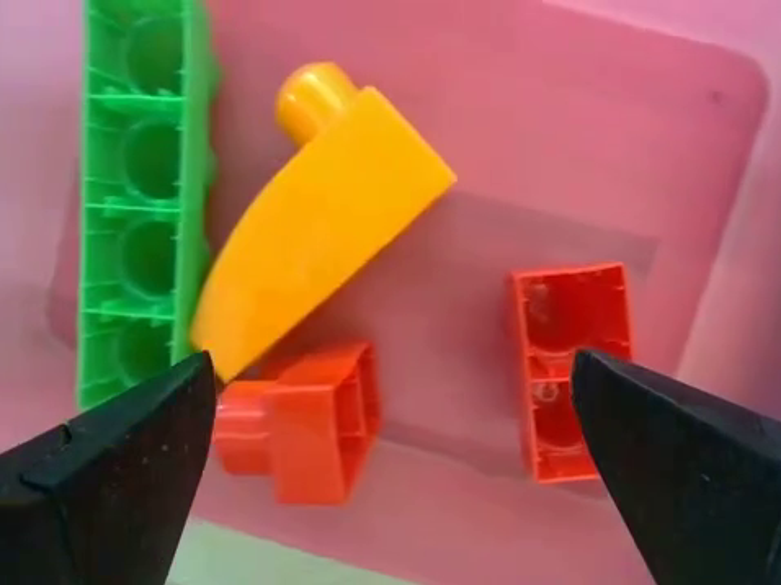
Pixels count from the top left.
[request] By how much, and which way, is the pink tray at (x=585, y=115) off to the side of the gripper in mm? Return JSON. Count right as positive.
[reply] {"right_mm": 69}
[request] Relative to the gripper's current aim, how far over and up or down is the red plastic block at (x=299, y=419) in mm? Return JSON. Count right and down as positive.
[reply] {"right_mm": -25, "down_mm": 21}
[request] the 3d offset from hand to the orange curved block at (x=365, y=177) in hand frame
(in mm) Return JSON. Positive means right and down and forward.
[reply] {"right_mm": -8, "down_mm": -32, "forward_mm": 63}
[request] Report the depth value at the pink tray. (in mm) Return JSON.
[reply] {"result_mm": 185}
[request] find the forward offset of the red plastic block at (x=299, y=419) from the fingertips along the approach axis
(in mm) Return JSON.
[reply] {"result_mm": 18}
